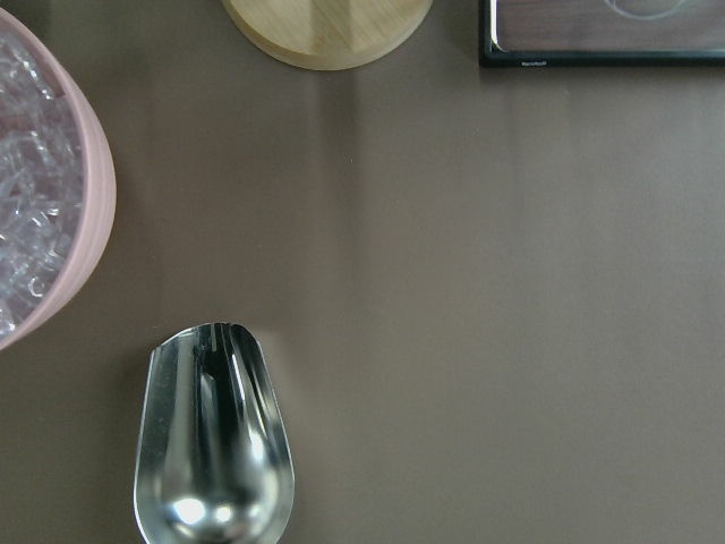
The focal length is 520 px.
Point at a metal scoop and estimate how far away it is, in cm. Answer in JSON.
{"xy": [215, 476], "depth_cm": 32.5}
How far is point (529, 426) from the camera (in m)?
0.349
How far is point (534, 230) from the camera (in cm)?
34.7
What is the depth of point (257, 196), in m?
0.348
